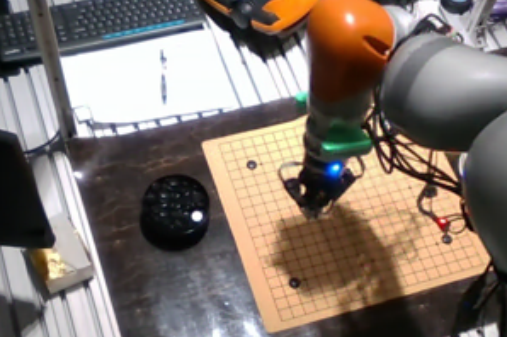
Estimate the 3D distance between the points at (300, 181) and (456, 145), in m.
0.419
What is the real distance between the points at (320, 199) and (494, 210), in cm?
60.7
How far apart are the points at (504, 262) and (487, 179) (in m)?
0.114
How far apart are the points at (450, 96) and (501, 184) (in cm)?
17.2
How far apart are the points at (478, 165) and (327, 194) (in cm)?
56.1
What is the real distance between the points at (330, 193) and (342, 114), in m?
0.213
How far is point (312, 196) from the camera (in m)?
1.340
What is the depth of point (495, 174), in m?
0.779
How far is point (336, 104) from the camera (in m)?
1.144
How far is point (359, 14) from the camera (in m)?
1.044
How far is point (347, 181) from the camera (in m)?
1.346
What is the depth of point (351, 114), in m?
1.160
